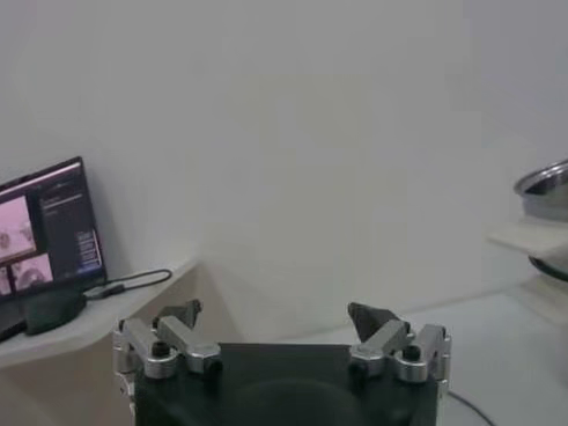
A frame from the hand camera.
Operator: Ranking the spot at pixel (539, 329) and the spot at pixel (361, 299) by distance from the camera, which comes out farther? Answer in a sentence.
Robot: Of the spot at pixel (539, 329) and the spot at pixel (361, 299), the one farther from the camera is the spot at pixel (361, 299).
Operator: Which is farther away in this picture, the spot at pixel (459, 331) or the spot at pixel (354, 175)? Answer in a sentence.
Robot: When the spot at pixel (459, 331) and the spot at pixel (354, 175) are compared by camera distance, the farther is the spot at pixel (354, 175).
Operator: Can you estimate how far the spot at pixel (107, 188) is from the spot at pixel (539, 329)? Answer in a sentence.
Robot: Taking depth into account, the spot at pixel (539, 329) and the spot at pixel (107, 188) are 0.762 metres apart.
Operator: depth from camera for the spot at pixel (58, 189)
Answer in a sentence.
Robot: The camera sees the spot at pixel (58, 189) at a depth of 0.735 metres.
